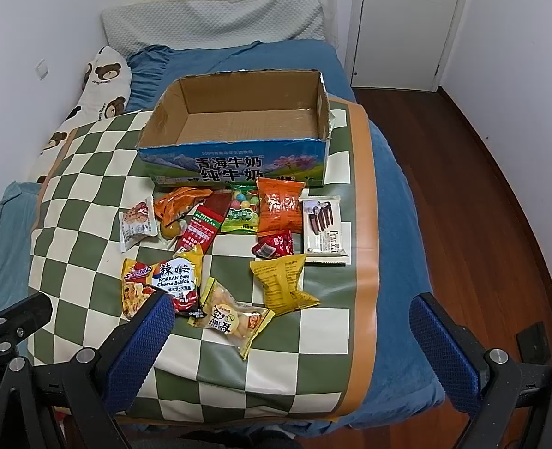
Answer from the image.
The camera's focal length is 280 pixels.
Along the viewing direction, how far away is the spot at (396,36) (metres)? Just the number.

1.600

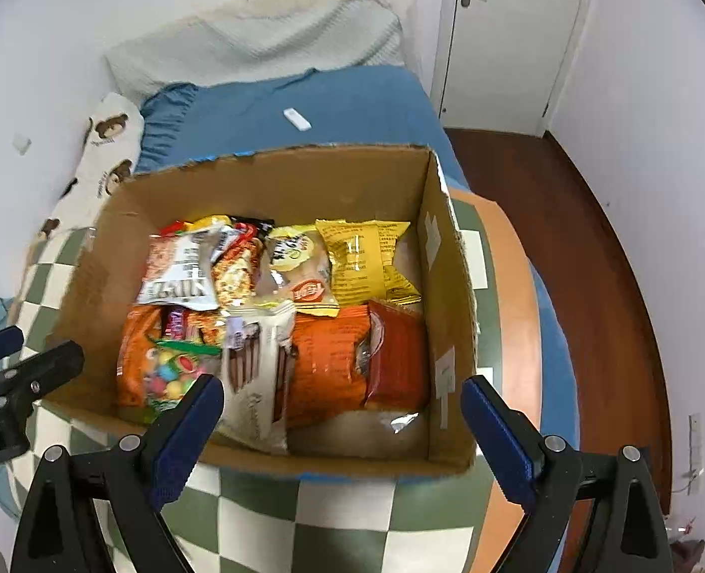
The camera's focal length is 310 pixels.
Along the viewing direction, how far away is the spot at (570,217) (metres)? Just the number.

1.379

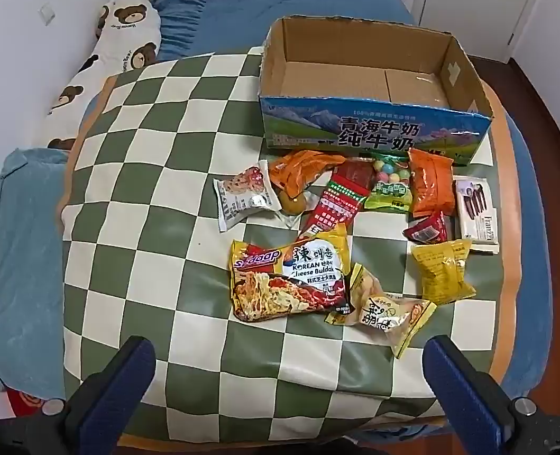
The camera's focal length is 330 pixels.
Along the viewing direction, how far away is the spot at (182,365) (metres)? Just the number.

0.340

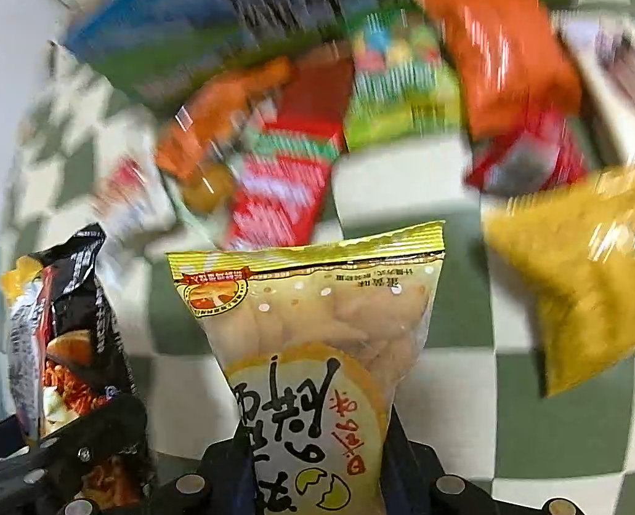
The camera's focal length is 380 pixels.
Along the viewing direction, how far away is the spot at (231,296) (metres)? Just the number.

0.098

